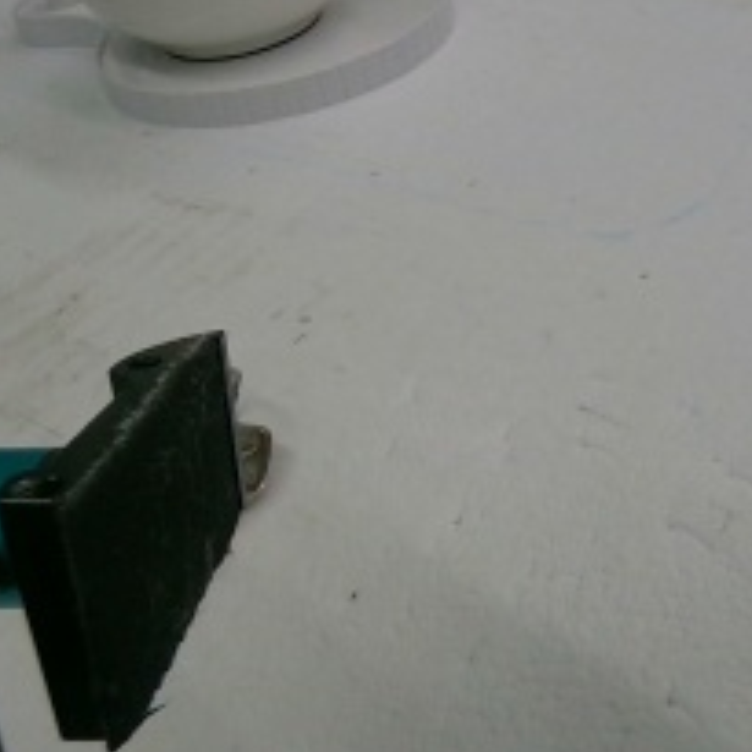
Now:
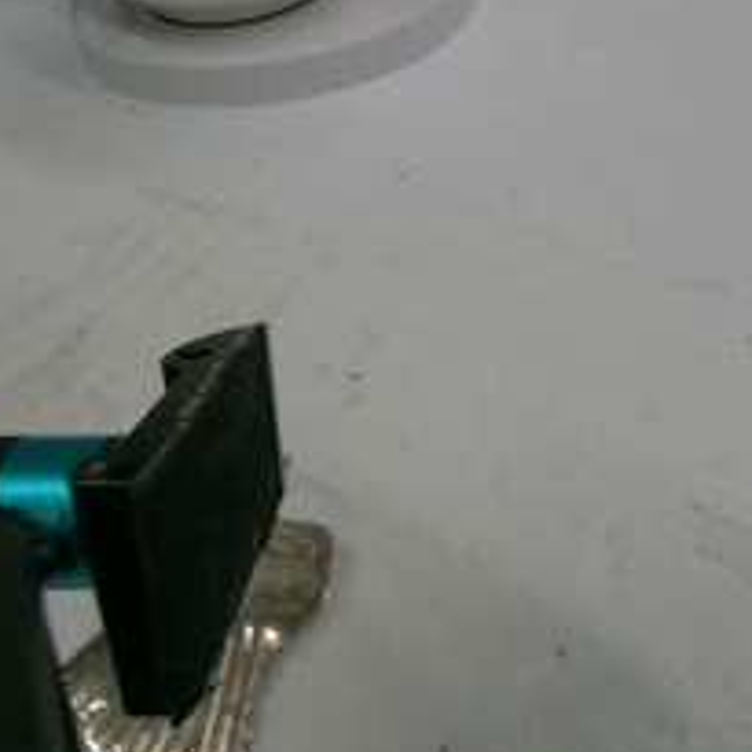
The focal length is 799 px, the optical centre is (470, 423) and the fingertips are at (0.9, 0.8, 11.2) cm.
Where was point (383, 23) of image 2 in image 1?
[366, 48]
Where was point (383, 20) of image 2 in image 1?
[367, 45]
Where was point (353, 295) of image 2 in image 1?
[323, 270]
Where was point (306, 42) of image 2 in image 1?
[297, 67]
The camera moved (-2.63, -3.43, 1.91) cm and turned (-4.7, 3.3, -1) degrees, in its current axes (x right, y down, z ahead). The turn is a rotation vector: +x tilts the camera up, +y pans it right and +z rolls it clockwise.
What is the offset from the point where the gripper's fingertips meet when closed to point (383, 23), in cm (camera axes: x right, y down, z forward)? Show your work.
Same point in image 1: (366, 48)
Lens distortion: small
Without the rotation = (366, 48) rotated by (4.7, -3.3, 1) degrees = (321, -42)
Disparity in y = -42 - 23 = -65 px
Pixels from centre = -42 - 423 = -465 px
Depth = (focal length × move down - pixels from centre × move ahead) / disparity = (799 × (-3.43) - (-465) × 1.91) / (-65) = (-2740.57 - (-888.15)) / (-65) = -1852.42 / (-65) = 28.5 cm
Right of the camera = (x - centre x) × depth / focal length = (383 - 470) × 28.5 / 799 = -3.1 cm
Down from the camera = (y - centre y) × depth / focal length = (23 - 423) × 28.5 / 799 = -14.3 cm
From the fingertips = (right, down, depth) - fingertips = (-3.1, -14.3, 28.5) - (0.9, 0.8, 11.2) = (-4.0, -15.1, 17.3) cm
Would the fingertips close on that exact spot? no
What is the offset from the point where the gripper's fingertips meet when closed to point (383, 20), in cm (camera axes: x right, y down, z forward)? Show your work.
Same point in image 1: (367, 45)
Lens distortion: small
Without the rotation = (367, 45) rotated by (4.7, -3.3, 1) degrees = (322, -45)
Disparity in y = -45 - 20 = -65 px
Pixels from centre = -45 - 423 = -468 px
Depth = (focal length × move down - pixels from centre × move ahead) / disparity = (799 × (-3.43) - (-468) × 1.91) / (-65) = (-2740.57 - (-893.88)) / (-65) = -1846.69 / (-65) = 28.4 cm
Right of the camera = (x - centre x) × depth / focal length = (383 - 470) × 28.4 / 799 = -3.1 cm
Down from the camera = (y - centre y) × depth / focal length = (20 - 423) × 28.4 / 799 = -14.3 cm
From the fingertips = (right, down, depth) - fingertips = (-3.1, -14.3, 28.4) - (0.9, 0.8, 11.2) = (-4.0, -15.1, 17.2) cm
Would the fingertips close on that exact spot? no
